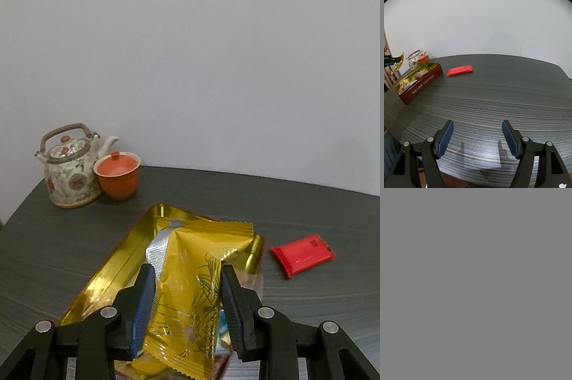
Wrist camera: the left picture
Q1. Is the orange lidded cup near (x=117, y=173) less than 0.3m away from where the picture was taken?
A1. No

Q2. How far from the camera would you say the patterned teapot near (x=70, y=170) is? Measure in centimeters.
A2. 37.3cm

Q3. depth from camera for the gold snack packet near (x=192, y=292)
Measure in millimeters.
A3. 105mm

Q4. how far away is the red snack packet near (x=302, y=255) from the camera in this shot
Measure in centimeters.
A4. 31.7cm

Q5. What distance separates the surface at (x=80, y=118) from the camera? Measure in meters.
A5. 0.473m

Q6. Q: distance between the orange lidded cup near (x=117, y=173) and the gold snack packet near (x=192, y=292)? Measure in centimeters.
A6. 31.9cm

